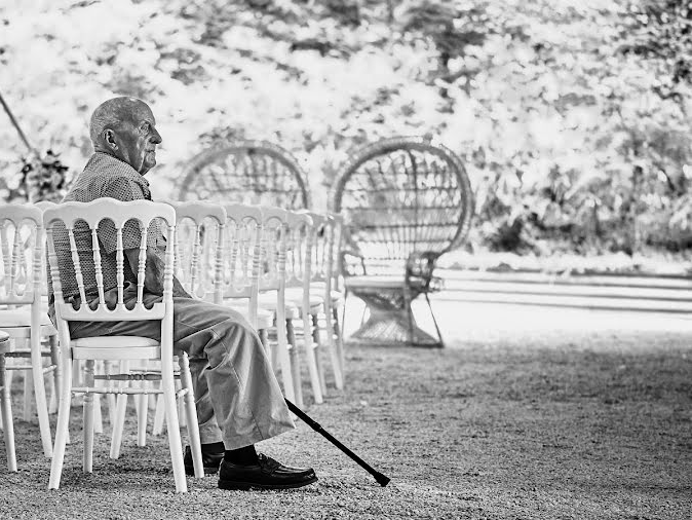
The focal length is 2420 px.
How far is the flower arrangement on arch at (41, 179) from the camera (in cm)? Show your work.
Endpoints: (47, 149), (47, 201)
Actual size ≈ 25.6 cm
Apparent size = 201 - 149 = 52 px
Depth = focal length × actual size / apparent size = 2420 × 25.6 / 52 = 1191.4 cm
